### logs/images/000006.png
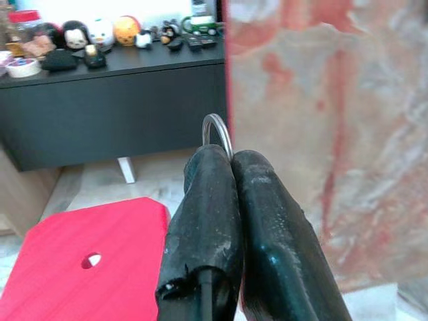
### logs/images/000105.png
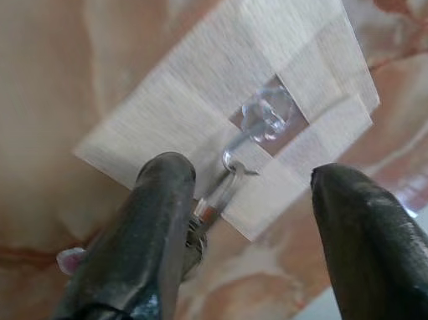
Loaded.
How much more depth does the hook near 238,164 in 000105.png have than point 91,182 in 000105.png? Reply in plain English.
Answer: Subtracting the depth of point 91,182 in 000105.png from that of the hook near 238,164 in 000105.png gives 25 mm.
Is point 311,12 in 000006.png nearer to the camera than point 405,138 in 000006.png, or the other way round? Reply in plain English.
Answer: In the comparison between point 405,138 in 000006.png and point 311,12 in 000006.png, the closer to the camera is point 311,12 in 000006.png.
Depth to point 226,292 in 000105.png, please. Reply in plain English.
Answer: Along the camera's viewing axis, point 226,292 in 000105.png is 214 mm out.
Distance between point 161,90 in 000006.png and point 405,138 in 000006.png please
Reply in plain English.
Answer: Taking depth into account, point 161,90 in 000006.png and point 405,138 in 000006.png are 737 mm apart.
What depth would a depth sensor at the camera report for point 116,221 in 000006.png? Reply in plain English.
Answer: The camera is separated from point 116,221 in 000006.png by 527 mm.
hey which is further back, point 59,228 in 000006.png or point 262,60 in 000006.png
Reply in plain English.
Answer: In terms of distance to the camera, between point 59,228 in 000006.png and point 262,60 in 000006.png the larger belongs to point 59,228 in 000006.png.
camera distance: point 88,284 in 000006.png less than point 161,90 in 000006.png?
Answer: yes
